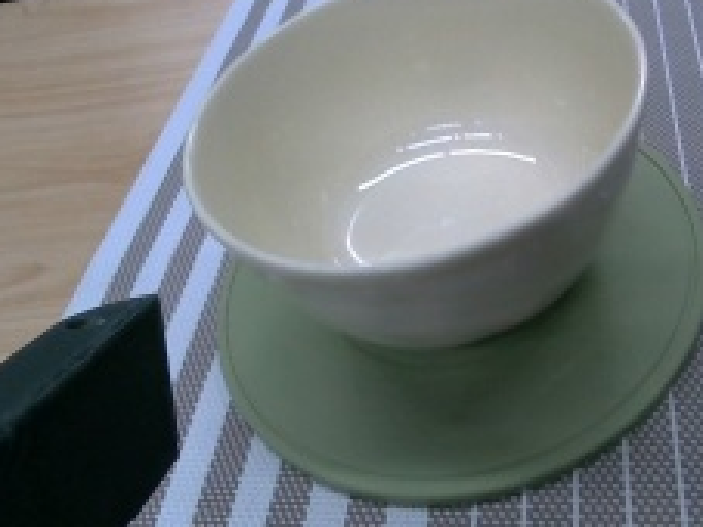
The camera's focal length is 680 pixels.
What depth would a depth sensor at the camera report for the spot at [611, 209] in inches? Number only.

6

The spot at [701, 330] is it farther from camera than the spot at [193, 426]?

no

What depth would a depth sensor at the camera report for the spot at [701, 302] in inches? Number only.

7

